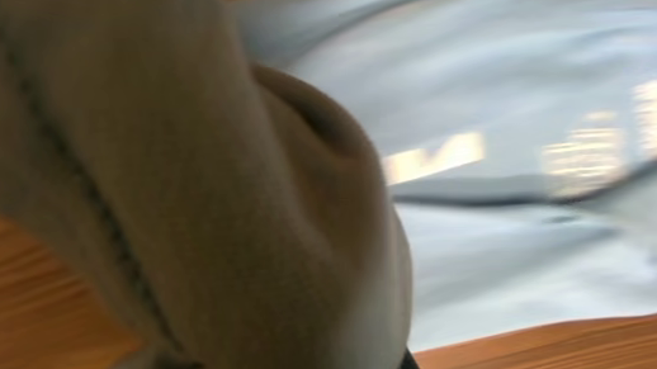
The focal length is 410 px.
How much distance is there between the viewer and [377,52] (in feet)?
0.586

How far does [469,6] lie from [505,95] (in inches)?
1.77

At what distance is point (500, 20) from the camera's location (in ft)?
0.587

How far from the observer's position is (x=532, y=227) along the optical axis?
0.727 ft

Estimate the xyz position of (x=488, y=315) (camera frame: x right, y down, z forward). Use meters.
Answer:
(0.094, 0.077, 0.241)

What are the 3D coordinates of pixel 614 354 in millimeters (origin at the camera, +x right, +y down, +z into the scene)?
(188, 112, 265)

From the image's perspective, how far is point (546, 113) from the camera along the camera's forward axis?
0.198 metres

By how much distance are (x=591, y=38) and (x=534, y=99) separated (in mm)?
37

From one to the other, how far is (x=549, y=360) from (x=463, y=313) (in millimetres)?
77

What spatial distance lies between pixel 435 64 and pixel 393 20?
27mm

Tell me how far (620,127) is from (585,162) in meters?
0.025

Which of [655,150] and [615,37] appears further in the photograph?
[655,150]

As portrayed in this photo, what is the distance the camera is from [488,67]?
0.612ft

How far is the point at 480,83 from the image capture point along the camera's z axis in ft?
0.619

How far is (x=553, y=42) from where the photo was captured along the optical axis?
0.185 m

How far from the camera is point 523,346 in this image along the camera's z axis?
0.832 feet

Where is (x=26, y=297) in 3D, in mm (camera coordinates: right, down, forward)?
(-147, 55, 204)

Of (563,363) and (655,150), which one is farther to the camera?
(563,363)

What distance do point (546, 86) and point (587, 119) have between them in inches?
1.22

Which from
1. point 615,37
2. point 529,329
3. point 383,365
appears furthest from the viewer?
point 529,329

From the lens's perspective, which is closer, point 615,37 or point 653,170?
point 615,37

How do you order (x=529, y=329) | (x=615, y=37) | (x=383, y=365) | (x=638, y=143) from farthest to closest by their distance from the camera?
(x=529, y=329), (x=638, y=143), (x=615, y=37), (x=383, y=365)

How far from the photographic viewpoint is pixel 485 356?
0.253 metres
